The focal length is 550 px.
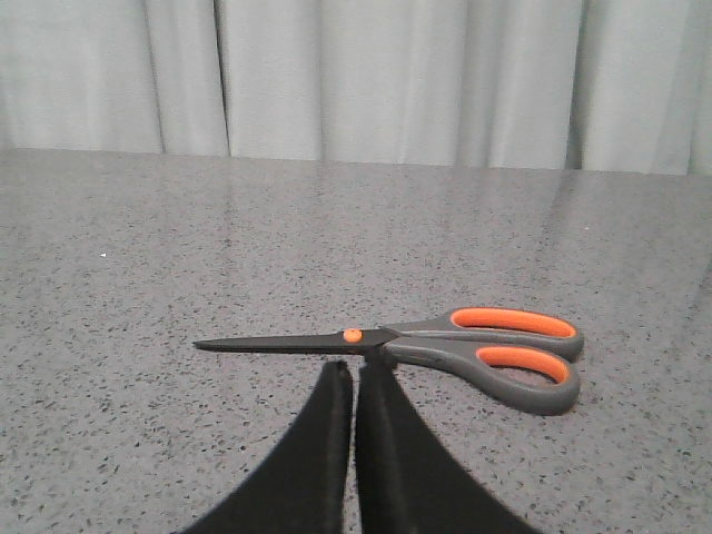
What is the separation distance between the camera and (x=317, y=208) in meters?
0.486

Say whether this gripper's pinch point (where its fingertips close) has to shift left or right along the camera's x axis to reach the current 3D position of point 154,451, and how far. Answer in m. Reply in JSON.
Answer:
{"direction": "left", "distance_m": 0.080}

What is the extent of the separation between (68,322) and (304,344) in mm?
131

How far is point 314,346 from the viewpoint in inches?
11.17

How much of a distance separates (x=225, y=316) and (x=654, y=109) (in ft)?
1.811

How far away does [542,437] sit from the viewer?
0.240m

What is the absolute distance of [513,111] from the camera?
24.28 inches

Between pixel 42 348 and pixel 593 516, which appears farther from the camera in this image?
pixel 42 348

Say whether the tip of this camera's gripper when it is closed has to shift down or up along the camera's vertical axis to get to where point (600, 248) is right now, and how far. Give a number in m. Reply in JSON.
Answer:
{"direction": "up", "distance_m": 0.030}

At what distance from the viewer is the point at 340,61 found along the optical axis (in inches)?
24.04

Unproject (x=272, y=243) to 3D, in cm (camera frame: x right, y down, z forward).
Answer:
(-6.4, -0.1, 41.4)

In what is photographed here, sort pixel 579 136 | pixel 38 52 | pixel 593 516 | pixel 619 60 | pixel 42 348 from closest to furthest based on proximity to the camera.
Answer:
pixel 593 516 < pixel 42 348 < pixel 38 52 < pixel 619 60 < pixel 579 136

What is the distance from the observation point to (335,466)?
0.247ft

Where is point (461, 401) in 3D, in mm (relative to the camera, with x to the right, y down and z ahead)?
(49, 74, 261)

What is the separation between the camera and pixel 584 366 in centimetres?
29.2

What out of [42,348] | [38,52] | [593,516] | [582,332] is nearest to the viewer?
[593,516]

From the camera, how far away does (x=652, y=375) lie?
0.287 metres

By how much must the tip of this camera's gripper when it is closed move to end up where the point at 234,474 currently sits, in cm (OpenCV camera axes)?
(-4.6, 5.4, 9.4)

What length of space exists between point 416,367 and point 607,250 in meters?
0.234

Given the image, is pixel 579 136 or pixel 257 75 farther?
pixel 579 136

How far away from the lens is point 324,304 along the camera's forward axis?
1.096 feet

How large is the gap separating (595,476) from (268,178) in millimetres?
416

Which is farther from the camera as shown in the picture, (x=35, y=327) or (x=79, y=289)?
(x=79, y=289)

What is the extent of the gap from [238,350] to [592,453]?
0.561 feet

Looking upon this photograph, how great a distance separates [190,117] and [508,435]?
0.479m

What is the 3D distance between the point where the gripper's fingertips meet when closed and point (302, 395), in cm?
14.6

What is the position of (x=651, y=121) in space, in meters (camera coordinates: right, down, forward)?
(0.336, -0.141, 0.633)
